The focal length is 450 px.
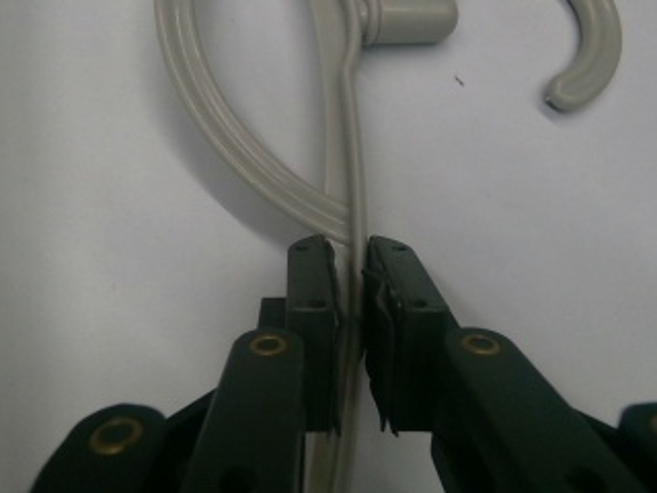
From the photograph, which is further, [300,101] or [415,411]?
[300,101]

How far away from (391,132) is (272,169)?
45mm

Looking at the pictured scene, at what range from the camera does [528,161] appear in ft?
0.422

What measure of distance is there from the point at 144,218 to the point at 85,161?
2.2 cm

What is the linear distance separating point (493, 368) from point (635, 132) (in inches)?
4.39

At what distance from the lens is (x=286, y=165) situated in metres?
0.099

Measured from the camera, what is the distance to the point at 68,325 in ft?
0.334

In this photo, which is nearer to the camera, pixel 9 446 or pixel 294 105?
pixel 9 446

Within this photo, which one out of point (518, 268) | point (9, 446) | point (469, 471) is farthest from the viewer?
point (518, 268)

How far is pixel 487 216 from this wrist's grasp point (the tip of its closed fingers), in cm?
4.3

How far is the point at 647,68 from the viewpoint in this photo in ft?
0.465

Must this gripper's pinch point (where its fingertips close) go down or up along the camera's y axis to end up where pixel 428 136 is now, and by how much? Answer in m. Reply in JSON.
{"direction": "up", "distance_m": 0.037}

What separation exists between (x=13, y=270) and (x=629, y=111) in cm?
17.5

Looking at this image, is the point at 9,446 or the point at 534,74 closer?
the point at 9,446

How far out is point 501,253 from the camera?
4.77 inches

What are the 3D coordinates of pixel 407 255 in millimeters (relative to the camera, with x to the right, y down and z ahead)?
(15, 2, 88)

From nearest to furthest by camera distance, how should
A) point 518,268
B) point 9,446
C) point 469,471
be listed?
1. point 469,471
2. point 9,446
3. point 518,268

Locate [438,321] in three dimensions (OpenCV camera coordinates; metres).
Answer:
(0.017, 0.012, 0.072)

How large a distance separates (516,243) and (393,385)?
0.067 metres

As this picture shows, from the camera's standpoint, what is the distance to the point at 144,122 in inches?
4.56

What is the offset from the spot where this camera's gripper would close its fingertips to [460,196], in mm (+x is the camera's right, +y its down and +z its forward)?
(33, -20, 11)

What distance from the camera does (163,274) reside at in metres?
0.108

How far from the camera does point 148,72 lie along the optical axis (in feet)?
0.388

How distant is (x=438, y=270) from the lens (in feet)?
0.385

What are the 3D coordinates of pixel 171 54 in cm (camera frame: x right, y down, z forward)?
(-3.5, -4.3, 9.7)

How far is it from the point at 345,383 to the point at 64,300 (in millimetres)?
69

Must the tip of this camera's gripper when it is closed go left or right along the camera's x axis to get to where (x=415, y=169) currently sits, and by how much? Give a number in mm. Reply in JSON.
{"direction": "right", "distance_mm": 20}
